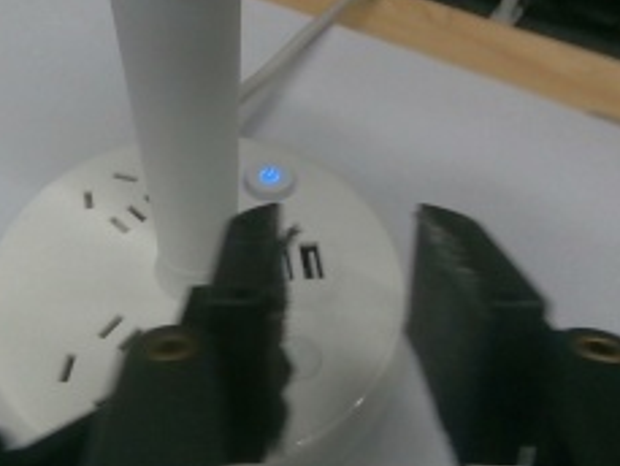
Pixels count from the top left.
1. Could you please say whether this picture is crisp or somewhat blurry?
The picture is somewhat blurry, with soft edges and little fine detail.
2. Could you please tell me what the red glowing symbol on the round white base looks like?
The glowing symbol is actually blue, and it looks like a power icon.
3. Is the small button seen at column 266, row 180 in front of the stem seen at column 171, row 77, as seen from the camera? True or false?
False.
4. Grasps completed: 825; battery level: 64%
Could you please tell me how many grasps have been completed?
825 grasps
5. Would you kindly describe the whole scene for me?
A round white base with socket slots, USB ports and a lit power button sits on a pale surface, with a white column rising from it. Two dark gripper fingers reach in from the bottom of the view, and a light wooden edge and a pale cable are visible toward the top.
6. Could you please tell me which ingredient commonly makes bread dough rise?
Yeast
